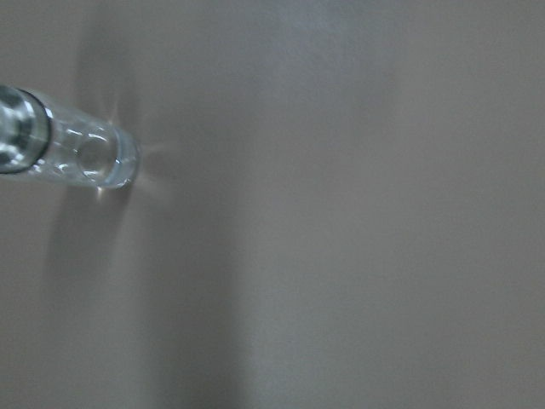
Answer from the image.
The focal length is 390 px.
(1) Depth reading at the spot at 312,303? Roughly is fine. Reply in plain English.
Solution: The spot at 312,303 is at a depth of 39 cm.
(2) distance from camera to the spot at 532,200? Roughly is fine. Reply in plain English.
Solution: Looking through the camera, the spot at 532,200 is about 38 cm away.
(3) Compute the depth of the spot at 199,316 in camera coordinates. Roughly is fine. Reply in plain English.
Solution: Relative to the camera, the spot at 199,316 sits at a depth of 39 cm.
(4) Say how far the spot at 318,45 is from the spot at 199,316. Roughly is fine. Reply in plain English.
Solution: The real-world distance between the spot at 318,45 and the spot at 199,316 is approximately 29 cm.
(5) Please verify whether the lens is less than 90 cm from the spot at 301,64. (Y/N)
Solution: Y.
